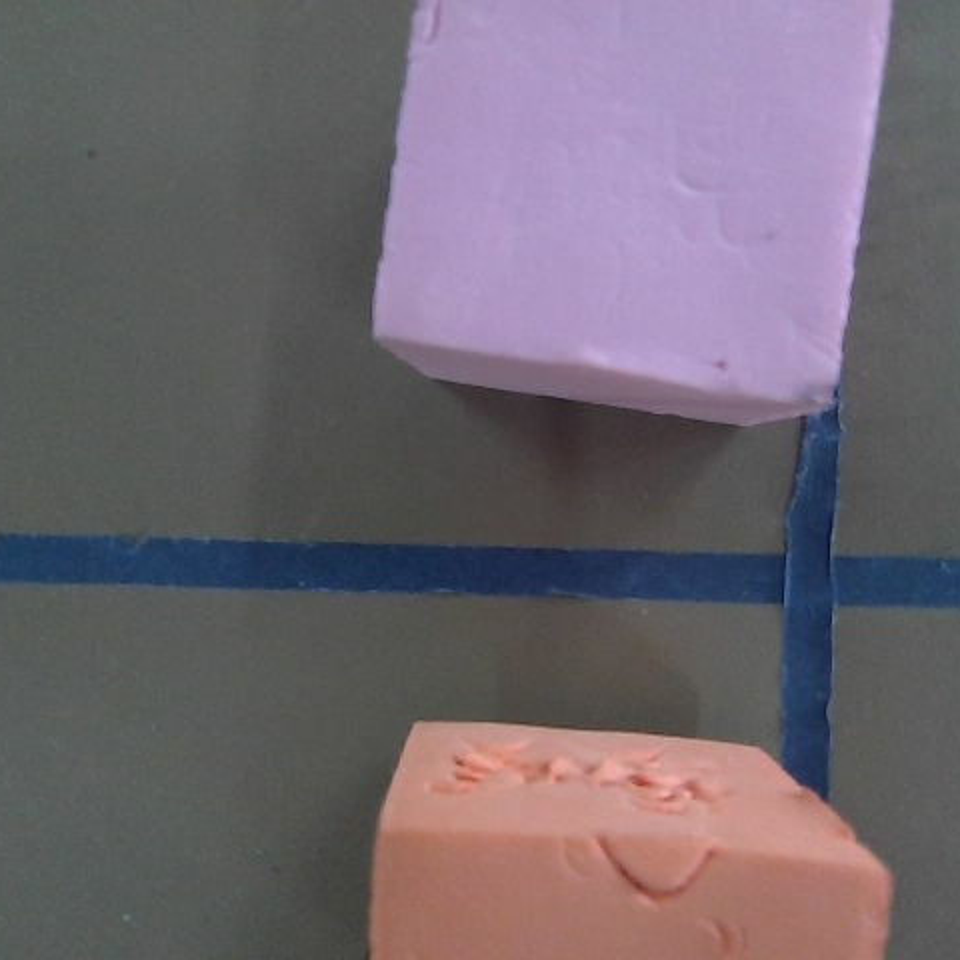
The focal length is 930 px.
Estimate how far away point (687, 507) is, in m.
0.181
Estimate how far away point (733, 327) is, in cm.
12.5
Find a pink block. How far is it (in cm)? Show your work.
Location: (631, 193)
Edge pixels: (396, 154), (861, 219)
Size in the image = sqrt((861 - 396)^2 + (219 - 154)^2) = 470 px
Physical size ≈ 6.3 cm
Distance = focal length * physical size / size in the image = 930 * 6.3 / 470 = 12.5 cm
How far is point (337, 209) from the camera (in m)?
0.182
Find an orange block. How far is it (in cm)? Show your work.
Location: (619, 853)
Edge pixels: (375, 841), (859, 841)
Size in the image = 859 - 375 = 484 px
Physical size ≈ 6.4 cm
Distance = focal length * physical size / size in the image = 930 * 6.4 / 484 = 12.3 cm
